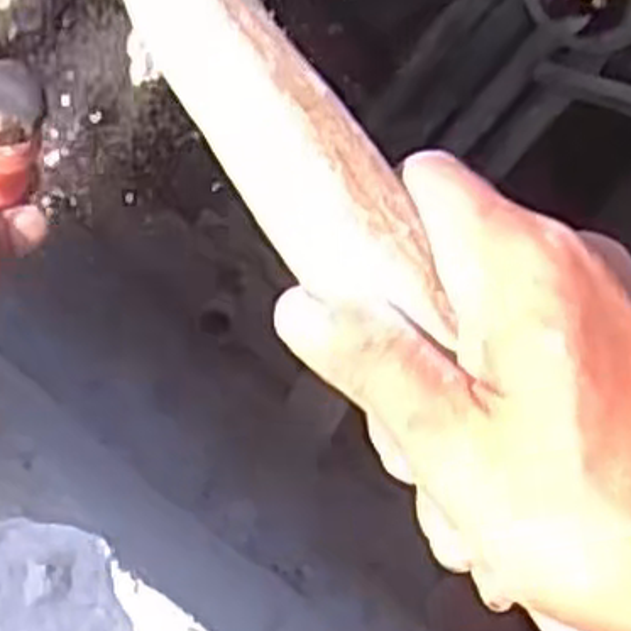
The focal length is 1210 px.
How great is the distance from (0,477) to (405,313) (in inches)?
9.30

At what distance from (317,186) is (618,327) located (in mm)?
79

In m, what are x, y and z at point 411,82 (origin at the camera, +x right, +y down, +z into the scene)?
(0.188, -0.459, 2.445)

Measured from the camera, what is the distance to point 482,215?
0.29 meters

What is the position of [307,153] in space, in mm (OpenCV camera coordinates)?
(-2, -39, 295)

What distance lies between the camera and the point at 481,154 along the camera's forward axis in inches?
96.87

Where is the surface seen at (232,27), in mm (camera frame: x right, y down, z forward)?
(-20, -69, 296)

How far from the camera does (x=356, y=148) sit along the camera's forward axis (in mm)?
299

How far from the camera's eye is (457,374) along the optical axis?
0.28 meters

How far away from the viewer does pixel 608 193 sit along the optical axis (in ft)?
7.83

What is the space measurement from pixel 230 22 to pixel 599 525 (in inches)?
5.72

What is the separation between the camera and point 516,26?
2.30 metres

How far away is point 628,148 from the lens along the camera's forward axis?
2312 mm

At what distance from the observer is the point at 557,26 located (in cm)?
227.7

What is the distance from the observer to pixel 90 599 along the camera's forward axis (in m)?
0.44

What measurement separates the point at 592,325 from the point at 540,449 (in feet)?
0.10
